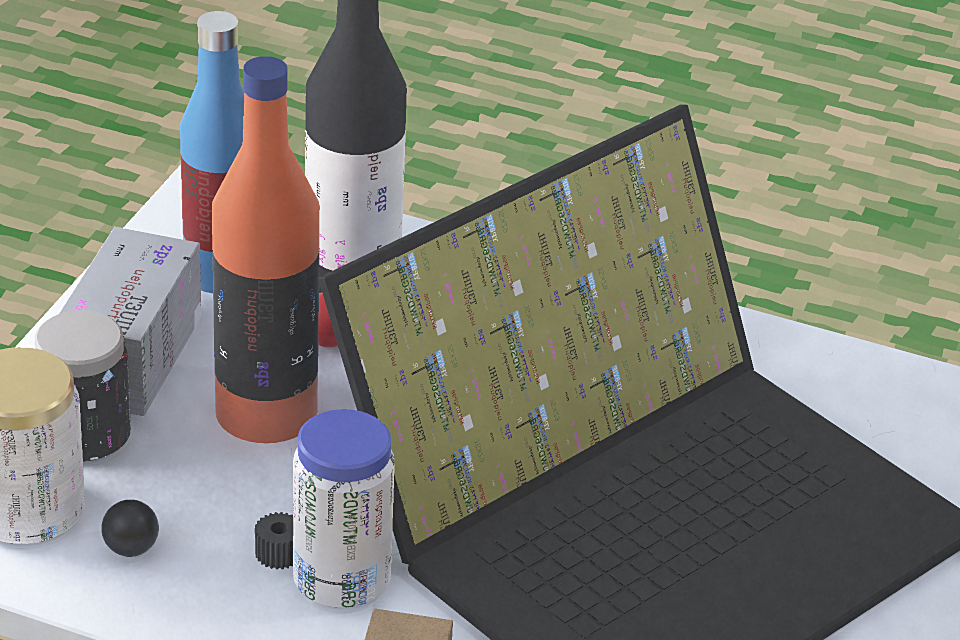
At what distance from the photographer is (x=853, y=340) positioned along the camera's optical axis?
218.6cm

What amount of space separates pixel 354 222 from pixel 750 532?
394 mm

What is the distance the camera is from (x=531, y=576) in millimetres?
1934

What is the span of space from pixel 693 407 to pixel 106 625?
478mm

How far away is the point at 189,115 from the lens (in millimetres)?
2119

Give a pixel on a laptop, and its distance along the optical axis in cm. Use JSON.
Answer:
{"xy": [613, 420], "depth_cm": 204.8}

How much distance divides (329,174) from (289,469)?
0.764 ft

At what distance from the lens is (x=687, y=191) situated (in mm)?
2077

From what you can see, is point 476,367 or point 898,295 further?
point 898,295

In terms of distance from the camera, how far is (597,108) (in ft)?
13.26

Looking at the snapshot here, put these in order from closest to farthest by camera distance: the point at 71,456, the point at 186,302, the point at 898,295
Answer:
the point at 71,456
the point at 186,302
the point at 898,295

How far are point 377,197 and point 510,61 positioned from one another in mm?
2035

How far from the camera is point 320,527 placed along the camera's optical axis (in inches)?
73.67

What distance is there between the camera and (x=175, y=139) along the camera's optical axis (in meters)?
3.93

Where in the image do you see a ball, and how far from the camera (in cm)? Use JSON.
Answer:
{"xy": [130, 528], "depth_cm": 192.5}

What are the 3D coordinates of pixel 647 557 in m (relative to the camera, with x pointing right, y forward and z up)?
(0.117, 1.955, -0.166)

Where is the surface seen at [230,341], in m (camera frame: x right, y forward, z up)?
(-0.179, 2.008, -0.015)

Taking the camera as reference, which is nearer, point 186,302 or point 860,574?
point 860,574

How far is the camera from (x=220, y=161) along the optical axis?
83.53 inches
